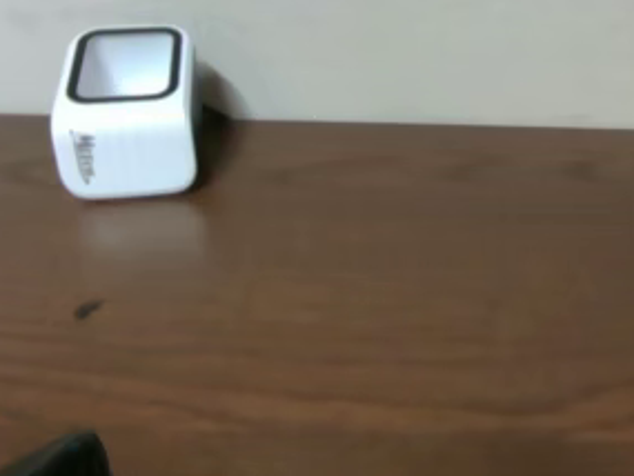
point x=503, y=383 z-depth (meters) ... 0.335
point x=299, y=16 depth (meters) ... 0.582
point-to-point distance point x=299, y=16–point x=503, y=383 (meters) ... 0.362
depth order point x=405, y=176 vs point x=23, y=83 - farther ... point x=23, y=83
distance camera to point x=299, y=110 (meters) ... 0.625
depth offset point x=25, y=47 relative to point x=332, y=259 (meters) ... 0.203
